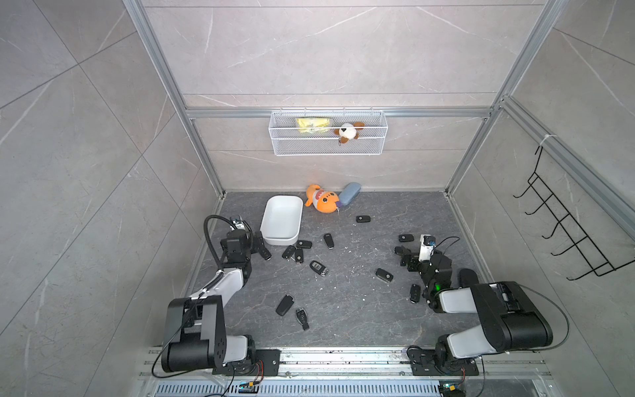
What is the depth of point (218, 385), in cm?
72.0
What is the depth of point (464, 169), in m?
1.14
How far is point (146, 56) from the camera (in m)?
0.77
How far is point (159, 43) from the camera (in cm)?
77.5
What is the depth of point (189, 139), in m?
1.00
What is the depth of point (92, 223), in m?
0.58
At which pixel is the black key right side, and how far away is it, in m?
(405, 238), 1.045 m
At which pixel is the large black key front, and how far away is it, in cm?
(285, 304), 86.7 cm
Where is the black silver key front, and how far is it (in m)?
(301, 315), 0.835 m
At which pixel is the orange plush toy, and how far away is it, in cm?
(323, 201), 107.4 cm
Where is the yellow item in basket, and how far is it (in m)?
(304, 125), 0.859 m
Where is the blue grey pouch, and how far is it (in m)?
(351, 191), 1.195 m
